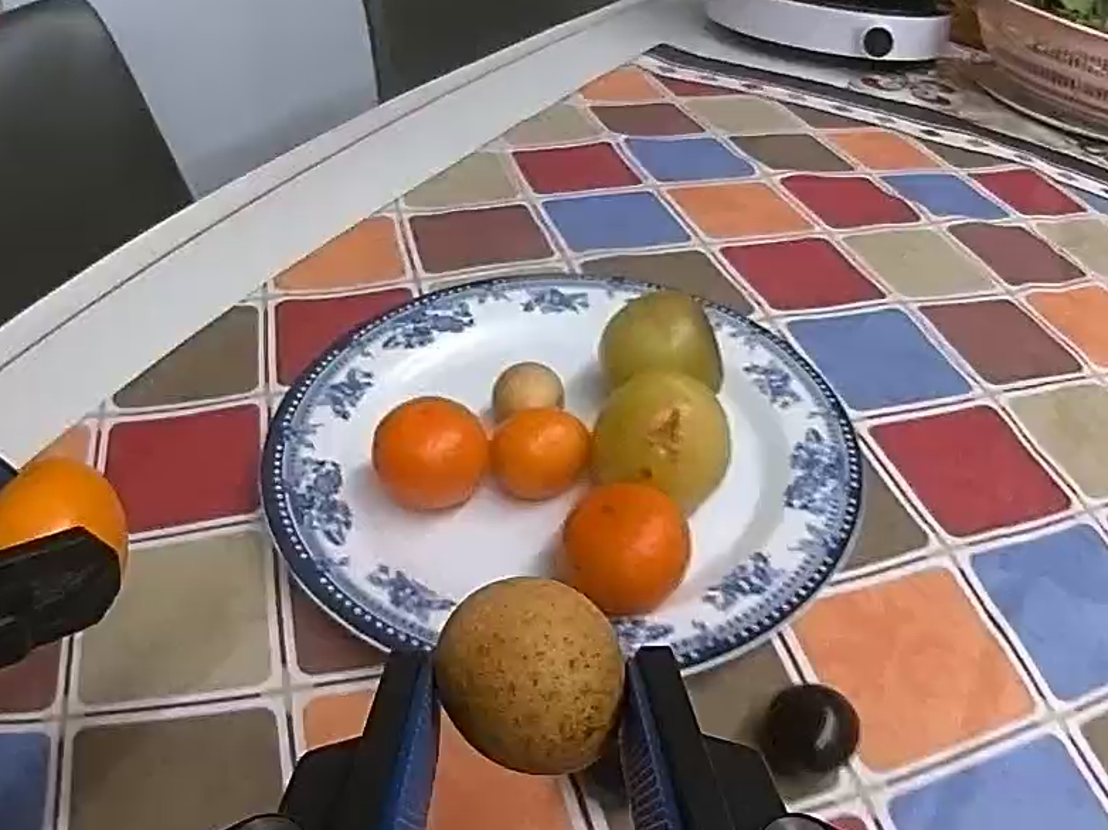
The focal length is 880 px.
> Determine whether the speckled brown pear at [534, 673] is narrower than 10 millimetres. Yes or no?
No
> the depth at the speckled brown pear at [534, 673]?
The speckled brown pear at [534, 673] sits about 4.2 inches away.
